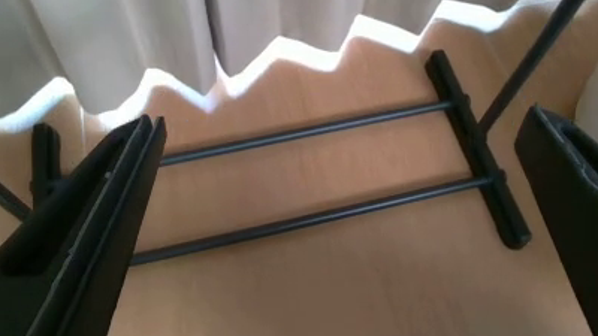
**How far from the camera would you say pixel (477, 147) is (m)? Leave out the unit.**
0.892

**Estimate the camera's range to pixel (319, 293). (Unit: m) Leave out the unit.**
0.795

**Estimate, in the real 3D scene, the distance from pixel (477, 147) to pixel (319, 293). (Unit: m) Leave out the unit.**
0.391

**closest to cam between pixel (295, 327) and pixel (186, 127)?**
pixel (295, 327)

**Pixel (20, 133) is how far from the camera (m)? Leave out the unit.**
0.914

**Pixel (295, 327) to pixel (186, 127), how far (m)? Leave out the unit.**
0.420

